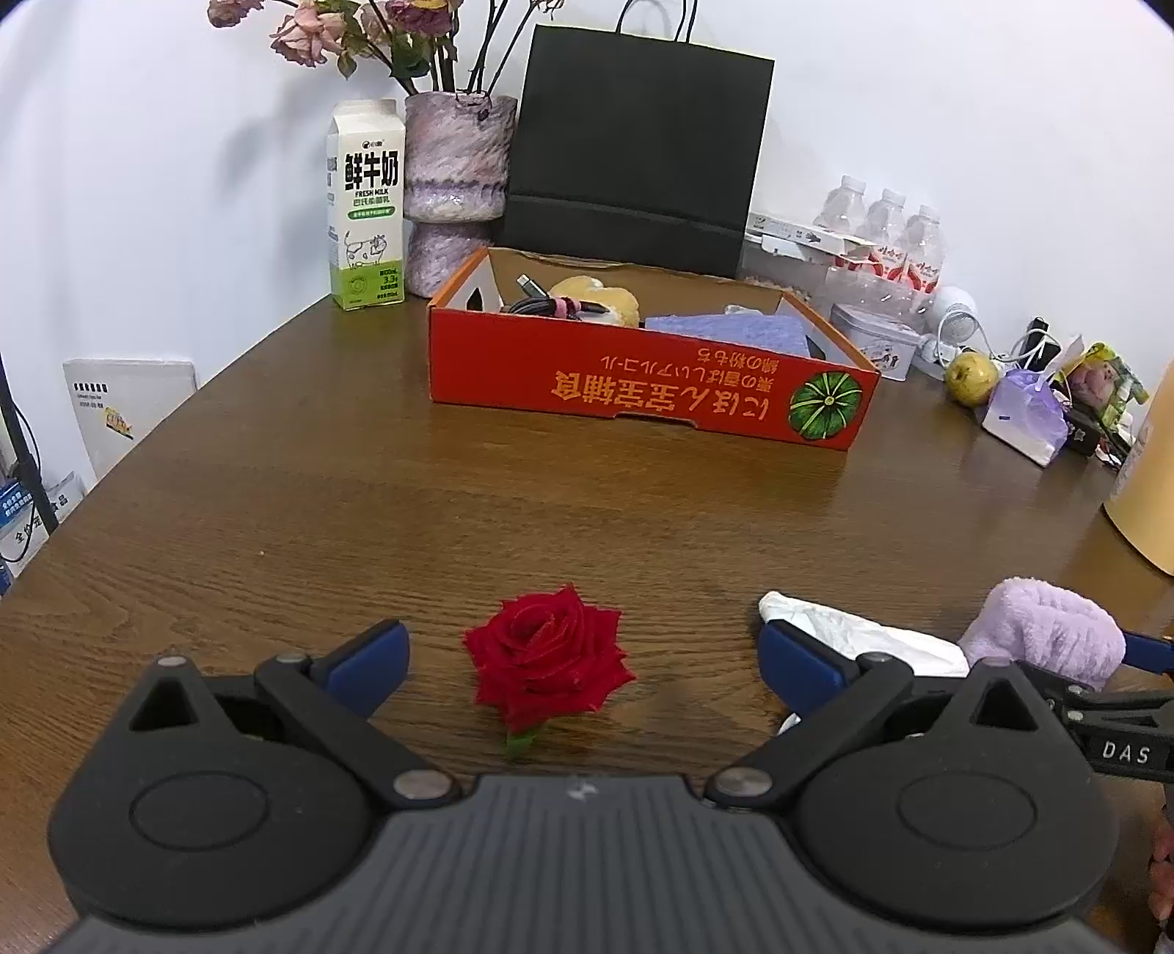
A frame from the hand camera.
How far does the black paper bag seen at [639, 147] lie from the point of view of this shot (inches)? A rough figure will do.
approximately 19 in

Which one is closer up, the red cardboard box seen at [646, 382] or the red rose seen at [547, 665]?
the red rose

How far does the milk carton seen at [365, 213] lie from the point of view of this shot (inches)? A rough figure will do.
approximately 19 in

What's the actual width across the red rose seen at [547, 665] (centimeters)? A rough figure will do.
approximately 5 cm

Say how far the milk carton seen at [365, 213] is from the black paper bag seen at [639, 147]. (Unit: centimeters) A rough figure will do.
approximately 29 cm

